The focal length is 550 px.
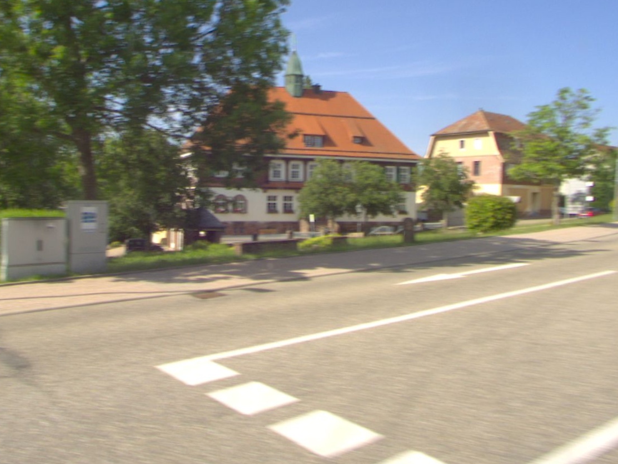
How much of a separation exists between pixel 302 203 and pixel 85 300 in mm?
45679

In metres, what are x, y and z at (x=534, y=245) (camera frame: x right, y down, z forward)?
(7.17, 0.39, 18.82)

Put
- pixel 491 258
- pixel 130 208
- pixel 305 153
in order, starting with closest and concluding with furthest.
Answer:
pixel 491 258 → pixel 130 208 → pixel 305 153

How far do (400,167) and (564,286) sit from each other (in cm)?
5832

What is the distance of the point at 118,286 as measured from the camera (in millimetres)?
8944

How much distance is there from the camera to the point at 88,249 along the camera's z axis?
1042cm

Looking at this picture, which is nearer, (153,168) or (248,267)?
(248,267)

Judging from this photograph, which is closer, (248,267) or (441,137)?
(248,267)

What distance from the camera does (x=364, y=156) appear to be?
64.7m

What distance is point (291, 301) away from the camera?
8.14m

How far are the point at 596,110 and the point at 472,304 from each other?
76.5 ft

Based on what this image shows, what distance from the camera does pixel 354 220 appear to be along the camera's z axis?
214ft

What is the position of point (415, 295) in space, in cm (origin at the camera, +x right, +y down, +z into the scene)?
(162, 93, 882)

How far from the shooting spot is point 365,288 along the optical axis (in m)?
9.44

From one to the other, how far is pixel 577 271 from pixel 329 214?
41.5 meters

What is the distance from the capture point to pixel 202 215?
50.1 meters

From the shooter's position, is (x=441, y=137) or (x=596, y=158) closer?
(x=596, y=158)

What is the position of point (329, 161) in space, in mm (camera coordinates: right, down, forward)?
(1910, -6681, 54145)

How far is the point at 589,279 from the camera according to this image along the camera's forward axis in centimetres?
1088

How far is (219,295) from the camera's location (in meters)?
8.83

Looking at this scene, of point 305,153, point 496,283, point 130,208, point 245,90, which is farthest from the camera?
point 305,153

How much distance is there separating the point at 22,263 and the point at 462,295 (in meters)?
7.70

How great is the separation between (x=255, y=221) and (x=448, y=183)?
20.7 m
